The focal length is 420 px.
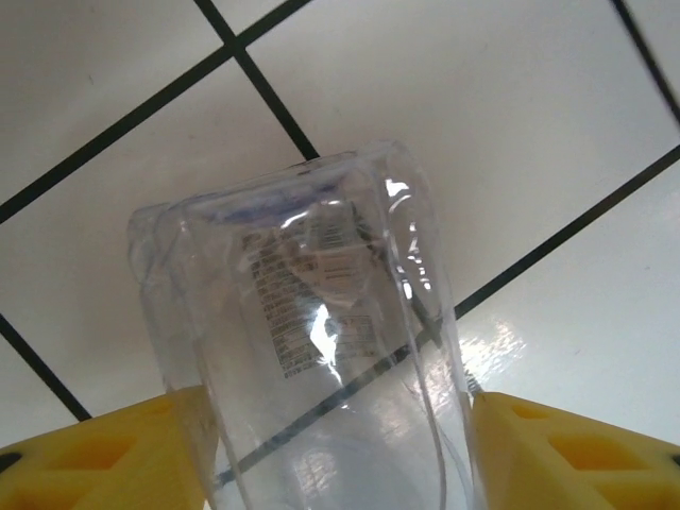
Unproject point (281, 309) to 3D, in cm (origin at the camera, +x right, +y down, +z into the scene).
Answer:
(-1.6, 1.4, 11.6)

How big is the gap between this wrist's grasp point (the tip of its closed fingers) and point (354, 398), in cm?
3.3

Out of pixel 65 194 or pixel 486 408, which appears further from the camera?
pixel 65 194

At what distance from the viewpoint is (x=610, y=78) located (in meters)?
0.124

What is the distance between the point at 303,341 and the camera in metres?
0.118

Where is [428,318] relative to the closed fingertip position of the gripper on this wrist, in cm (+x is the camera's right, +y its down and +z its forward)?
(2.6, -1.6, 3.2)

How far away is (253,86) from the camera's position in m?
0.116

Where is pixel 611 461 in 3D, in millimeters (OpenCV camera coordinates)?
(46, 34, 69)

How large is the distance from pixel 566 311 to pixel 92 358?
144 mm

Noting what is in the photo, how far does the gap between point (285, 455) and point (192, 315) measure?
4.9 cm

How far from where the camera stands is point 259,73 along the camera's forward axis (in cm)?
11.6

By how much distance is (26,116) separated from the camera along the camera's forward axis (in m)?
0.112

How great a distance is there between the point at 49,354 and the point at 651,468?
0.142m

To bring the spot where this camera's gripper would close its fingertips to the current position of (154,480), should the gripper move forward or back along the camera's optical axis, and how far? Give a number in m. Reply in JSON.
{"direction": "back", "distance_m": 0.028}

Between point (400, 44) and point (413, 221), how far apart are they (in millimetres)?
50

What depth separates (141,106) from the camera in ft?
0.375

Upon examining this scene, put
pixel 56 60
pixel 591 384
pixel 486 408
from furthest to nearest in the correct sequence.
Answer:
1. pixel 591 384
2. pixel 56 60
3. pixel 486 408

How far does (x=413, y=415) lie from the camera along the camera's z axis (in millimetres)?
129

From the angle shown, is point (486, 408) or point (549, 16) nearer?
point (486, 408)

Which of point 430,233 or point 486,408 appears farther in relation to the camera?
point 430,233

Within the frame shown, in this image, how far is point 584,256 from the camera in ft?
0.426

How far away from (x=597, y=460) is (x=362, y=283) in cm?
6.8

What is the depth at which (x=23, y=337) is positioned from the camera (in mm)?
119

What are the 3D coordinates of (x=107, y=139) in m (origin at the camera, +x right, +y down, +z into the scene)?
(-0.063, -0.032, 0.115)

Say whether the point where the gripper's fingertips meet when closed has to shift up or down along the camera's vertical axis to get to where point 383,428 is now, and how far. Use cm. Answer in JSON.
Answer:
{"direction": "down", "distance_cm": 1.8}

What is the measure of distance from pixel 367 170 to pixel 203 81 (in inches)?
2.02

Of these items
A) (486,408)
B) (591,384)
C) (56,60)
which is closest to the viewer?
(486,408)
